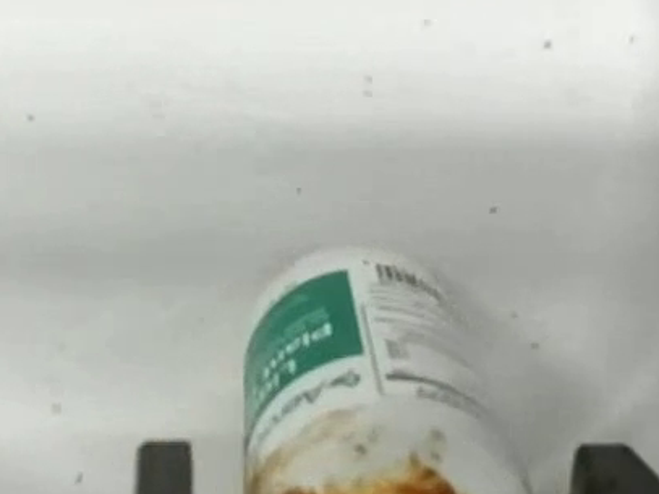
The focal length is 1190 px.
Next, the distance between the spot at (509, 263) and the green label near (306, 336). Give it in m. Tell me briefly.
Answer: 0.055 meters or so.
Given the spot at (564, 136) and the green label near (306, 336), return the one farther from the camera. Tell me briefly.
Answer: Probably the spot at (564, 136).
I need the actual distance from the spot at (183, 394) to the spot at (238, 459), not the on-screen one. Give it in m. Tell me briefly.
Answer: Looks like 0.018 meters.
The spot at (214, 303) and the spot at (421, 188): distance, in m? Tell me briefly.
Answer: The distance is about 0.045 meters.
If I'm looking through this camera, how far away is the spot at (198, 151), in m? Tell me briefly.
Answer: Looks like 0.221 meters.
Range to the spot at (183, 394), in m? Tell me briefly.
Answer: Roughly 0.236 meters from the viewpoint.
